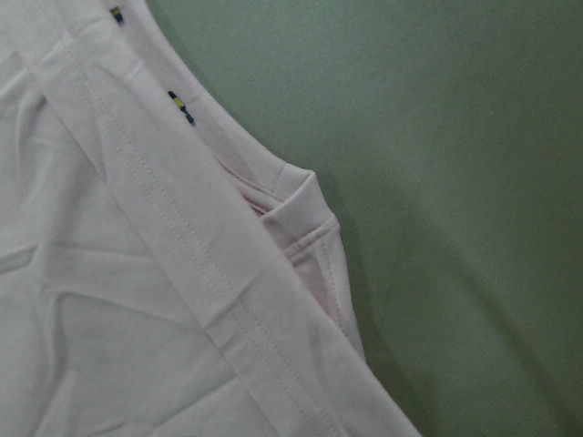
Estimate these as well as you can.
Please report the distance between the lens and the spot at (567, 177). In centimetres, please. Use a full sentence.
The spot at (567, 177) lies at roughly 16.8 cm from the camera.

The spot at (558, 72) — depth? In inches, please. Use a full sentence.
The spot at (558, 72) appears at a camera distance of 6.7 in.

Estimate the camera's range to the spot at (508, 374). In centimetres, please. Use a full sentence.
The spot at (508, 374) appears at a camera distance of 16.5 cm.

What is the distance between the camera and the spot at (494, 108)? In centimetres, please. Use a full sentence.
The spot at (494, 108) has a depth from the camera of 17.1 cm.

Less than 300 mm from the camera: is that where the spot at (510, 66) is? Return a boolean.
True

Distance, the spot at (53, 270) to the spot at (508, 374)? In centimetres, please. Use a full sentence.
The Euclidean distance from the spot at (53, 270) to the spot at (508, 374) measures 18.9 cm.

